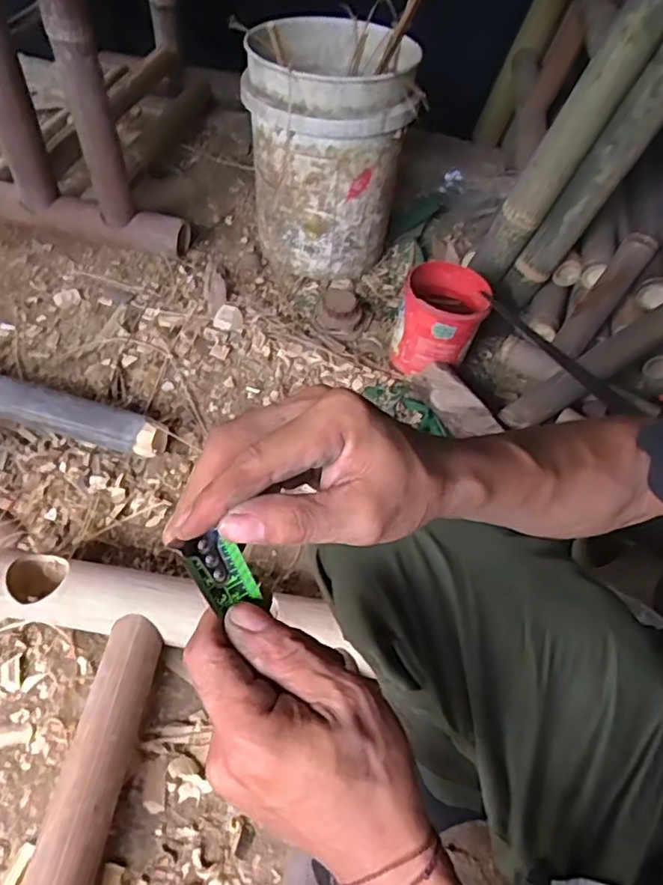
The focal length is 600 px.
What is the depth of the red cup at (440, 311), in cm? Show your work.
Edges: (423, 262), (423, 370)
Actual span ≈ 18.6 cm
Span in the image = 370 − 262 = 108 px
Depth = focal length × actual span / span in the image = 600 × 18.6 / 108 = 103.3 cm
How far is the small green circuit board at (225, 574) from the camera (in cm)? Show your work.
Edges: (212, 530), (268, 611)
Actual span ≈ 4.3 cm
Span in the image = √((268 − 212)² + (611 − 530)²) = 98 px
Depth = focal length × actual span / span in the image = 600 × 4.3 / 98 = 26.3 cm
